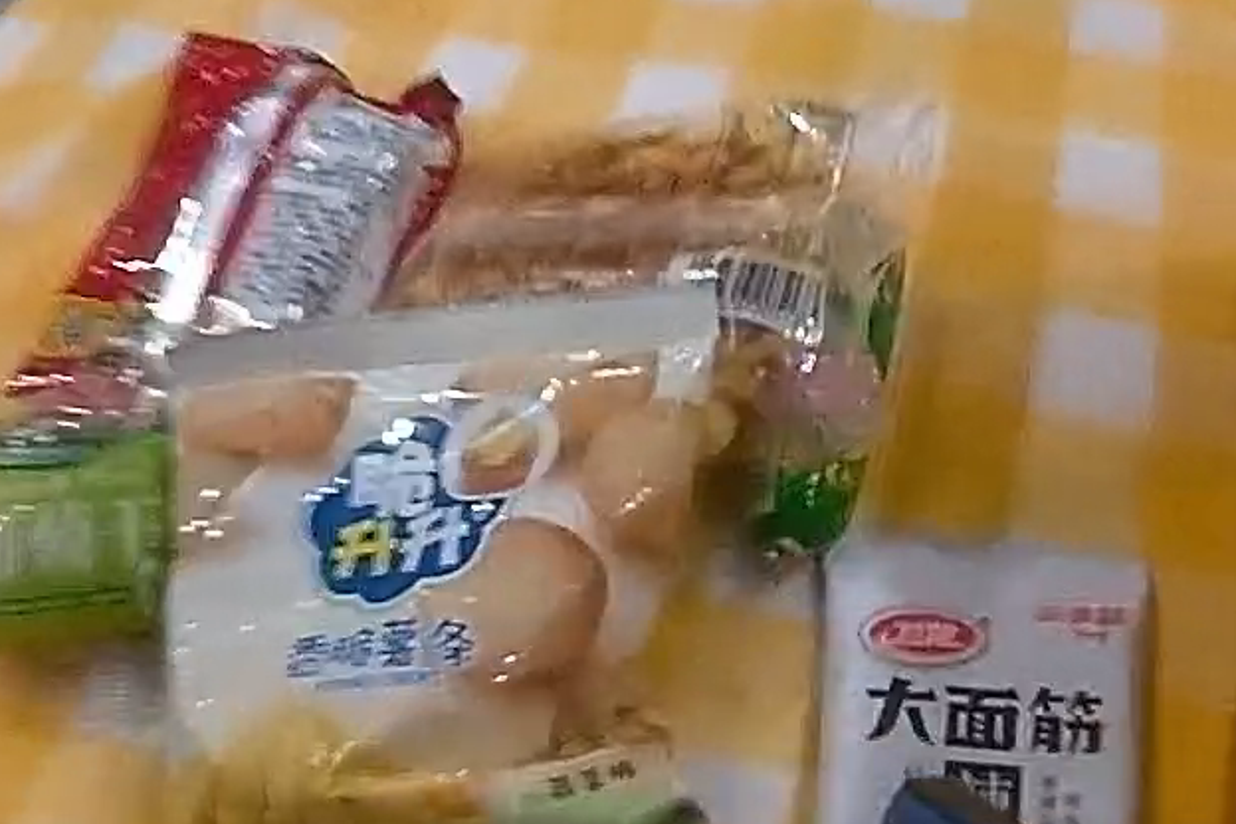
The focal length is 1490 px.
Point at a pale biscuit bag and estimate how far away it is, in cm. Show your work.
Pixel: (434, 523)
Edges: (168, 627), (660, 617)
Size in the image = sqrt((660 - 168)**2 + (627 - 617)**2) = 492 px
True size ~ 8.6 cm
Distance = focal length * true size / size in the image = 1490 * 8.6 / 492 = 26.0 cm
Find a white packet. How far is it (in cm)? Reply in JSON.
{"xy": [997, 668], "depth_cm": 25.1}
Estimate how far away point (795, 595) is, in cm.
27.7
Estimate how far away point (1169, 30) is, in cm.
35.9
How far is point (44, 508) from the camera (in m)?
0.28
